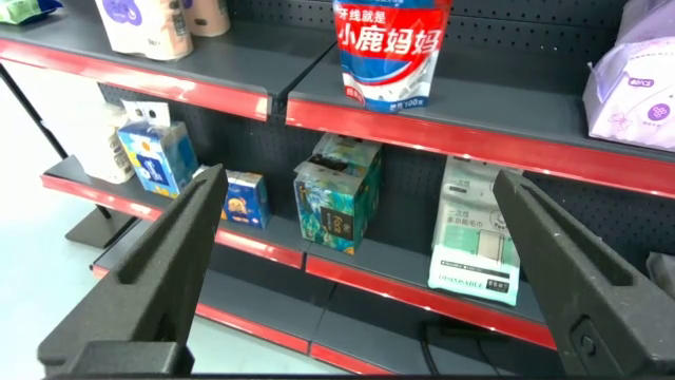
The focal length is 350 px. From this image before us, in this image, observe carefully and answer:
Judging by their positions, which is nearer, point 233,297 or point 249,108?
point 249,108

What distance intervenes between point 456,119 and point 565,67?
29.1cm

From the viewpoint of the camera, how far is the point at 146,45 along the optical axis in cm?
57.8

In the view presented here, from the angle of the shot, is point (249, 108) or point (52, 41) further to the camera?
point (52, 41)

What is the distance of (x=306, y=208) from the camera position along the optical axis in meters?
0.719

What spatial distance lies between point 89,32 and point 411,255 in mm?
806

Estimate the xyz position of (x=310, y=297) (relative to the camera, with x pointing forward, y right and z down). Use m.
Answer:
(1.054, -0.081, 0.306)

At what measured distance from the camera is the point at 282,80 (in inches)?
21.35

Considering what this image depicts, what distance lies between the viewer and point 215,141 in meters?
0.953

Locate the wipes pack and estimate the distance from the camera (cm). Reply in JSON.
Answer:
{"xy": [633, 90], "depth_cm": 38.0}

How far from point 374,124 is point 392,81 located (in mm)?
63

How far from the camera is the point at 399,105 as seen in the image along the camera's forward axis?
0.478 meters

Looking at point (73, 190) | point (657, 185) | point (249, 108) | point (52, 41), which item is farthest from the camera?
point (73, 190)

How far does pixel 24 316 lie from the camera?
1.113 metres

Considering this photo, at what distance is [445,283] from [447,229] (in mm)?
110

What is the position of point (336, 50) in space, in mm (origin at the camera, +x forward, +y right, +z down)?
(645, -1, -272)

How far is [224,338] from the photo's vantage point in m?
1.055

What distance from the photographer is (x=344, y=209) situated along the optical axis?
0.680 metres
